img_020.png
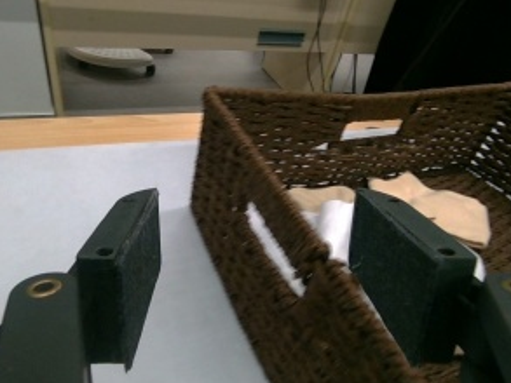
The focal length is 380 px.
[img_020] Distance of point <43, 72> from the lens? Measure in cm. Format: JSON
{"value_cm": 127}
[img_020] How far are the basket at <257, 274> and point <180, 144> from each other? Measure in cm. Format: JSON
{"value_cm": 24}
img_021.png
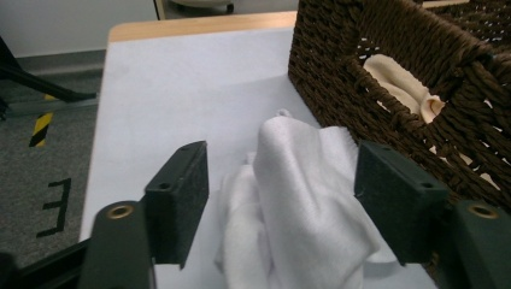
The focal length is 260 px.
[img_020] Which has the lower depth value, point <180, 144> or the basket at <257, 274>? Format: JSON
{"value": "basket at <257, 274>"}
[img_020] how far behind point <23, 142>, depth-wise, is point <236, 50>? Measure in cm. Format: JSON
{"value_cm": 113}
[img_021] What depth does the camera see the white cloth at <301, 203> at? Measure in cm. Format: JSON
{"value_cm": 11}
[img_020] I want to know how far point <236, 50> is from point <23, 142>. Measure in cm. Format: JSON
{"value_cm": 125}
